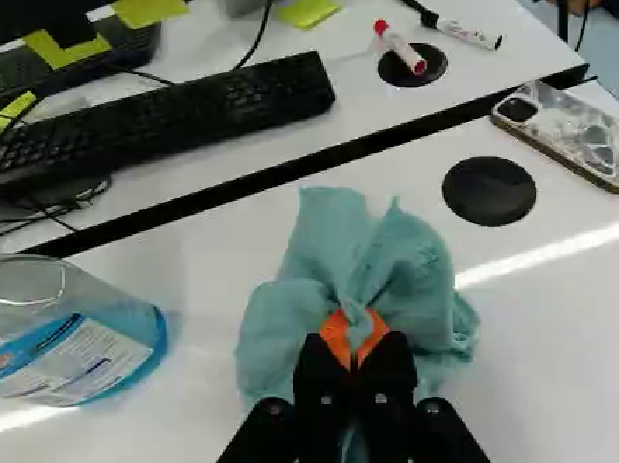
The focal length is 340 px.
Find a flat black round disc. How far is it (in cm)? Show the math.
Position in the image: (489, 191)
Opposite edges: (442, 191), (536, 191)
Size in the image = 536 − 442 = 94 px
Actual size ≈ 9.1 cm
Depth = focal length × actual size / size in the image = 340 × 9.1 / 94 = 32.9 cm
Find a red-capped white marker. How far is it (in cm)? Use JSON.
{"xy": [402, 45], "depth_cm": 43.0}
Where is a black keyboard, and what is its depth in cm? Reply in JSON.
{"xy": [171, 119], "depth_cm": 40.6}
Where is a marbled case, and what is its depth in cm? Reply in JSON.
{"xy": [591, 142], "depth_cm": 34.0}
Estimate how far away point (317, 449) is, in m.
0.108
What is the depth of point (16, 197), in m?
0.396
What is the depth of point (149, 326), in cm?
28.0
